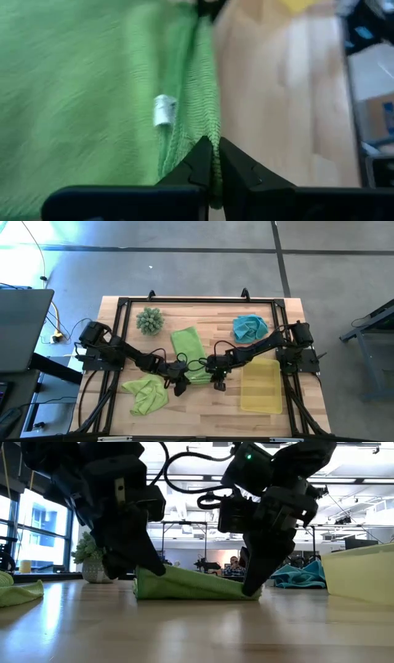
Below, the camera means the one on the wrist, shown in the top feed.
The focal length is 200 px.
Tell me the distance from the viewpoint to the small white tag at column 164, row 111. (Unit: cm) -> 11.5cm.
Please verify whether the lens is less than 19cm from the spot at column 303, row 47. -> No.
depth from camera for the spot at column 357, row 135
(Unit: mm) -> 270mm.
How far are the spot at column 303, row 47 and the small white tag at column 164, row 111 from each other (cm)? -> 23.0cm.
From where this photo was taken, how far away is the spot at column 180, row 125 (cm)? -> 11.6cm.
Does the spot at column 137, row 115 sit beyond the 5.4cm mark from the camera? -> Yes.
